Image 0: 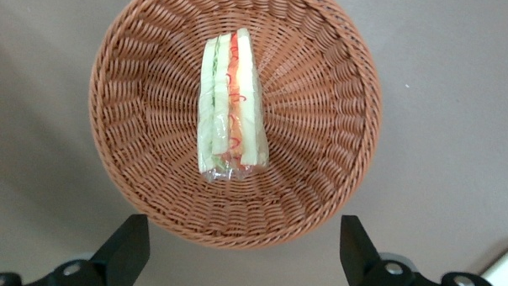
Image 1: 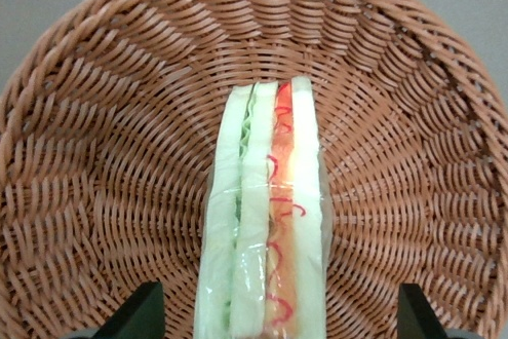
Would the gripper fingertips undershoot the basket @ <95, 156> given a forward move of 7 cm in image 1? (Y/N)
Y
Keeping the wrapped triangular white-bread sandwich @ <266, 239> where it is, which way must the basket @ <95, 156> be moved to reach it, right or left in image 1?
right
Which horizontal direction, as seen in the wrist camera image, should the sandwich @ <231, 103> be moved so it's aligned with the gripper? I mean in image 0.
right
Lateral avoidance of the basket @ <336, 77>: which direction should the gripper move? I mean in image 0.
left
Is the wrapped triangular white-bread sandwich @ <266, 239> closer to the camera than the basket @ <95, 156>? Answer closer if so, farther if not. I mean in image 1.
closer
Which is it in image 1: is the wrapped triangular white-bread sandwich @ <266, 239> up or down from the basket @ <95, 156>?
down
